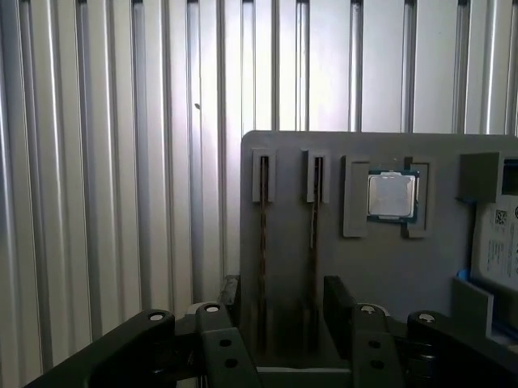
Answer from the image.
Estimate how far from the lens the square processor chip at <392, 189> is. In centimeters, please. Depth: 22.5 cm.
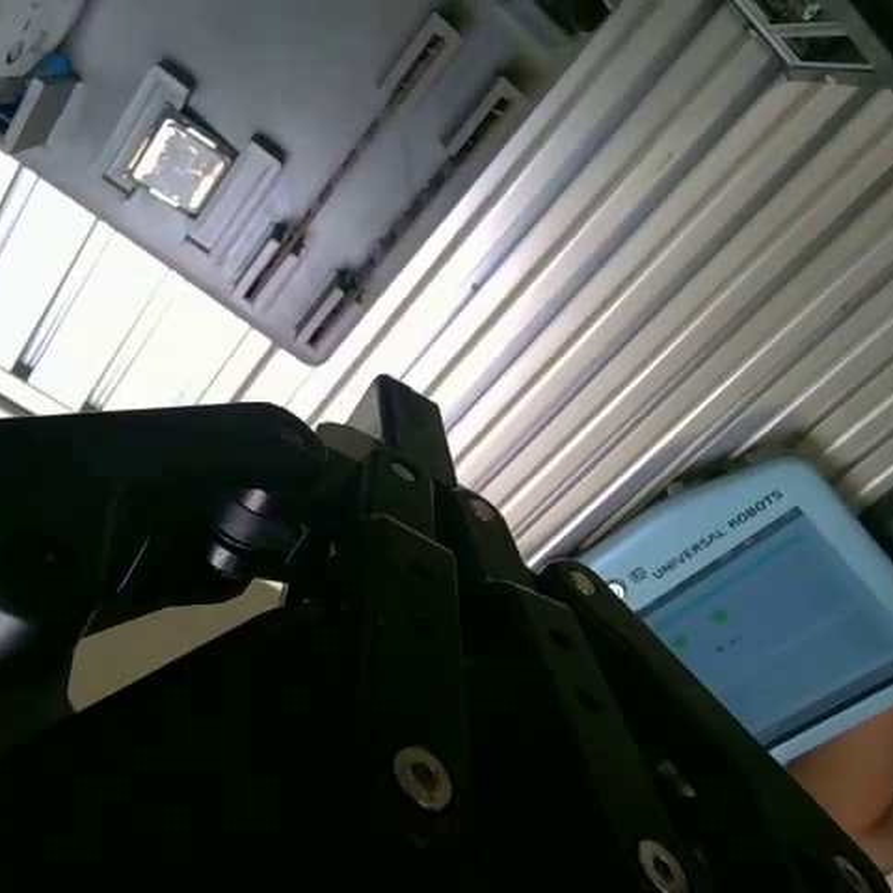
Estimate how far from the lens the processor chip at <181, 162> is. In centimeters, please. Depth: 31.9 cm.
